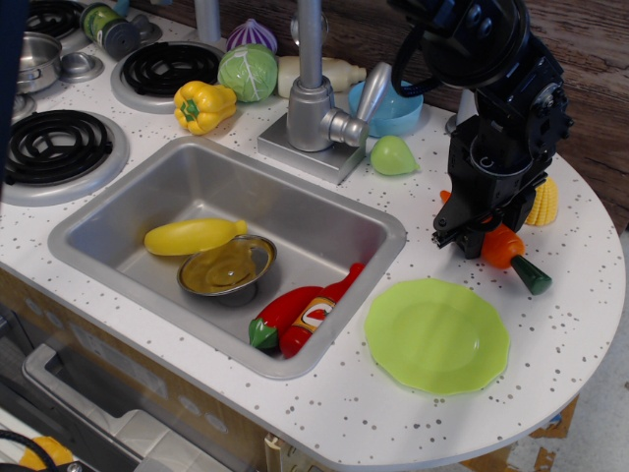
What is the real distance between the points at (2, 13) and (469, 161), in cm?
33.1
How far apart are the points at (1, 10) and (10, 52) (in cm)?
0.9
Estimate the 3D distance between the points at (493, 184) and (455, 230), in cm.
5.3
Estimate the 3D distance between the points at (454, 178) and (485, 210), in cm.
3.4
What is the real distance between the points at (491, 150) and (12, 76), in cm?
30.8
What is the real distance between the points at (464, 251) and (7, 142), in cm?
36.2
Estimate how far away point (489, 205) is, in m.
0.415
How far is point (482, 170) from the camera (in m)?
0.385
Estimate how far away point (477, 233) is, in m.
0.431
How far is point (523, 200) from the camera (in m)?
0.441
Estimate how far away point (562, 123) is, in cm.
35.8
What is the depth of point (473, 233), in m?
0.429
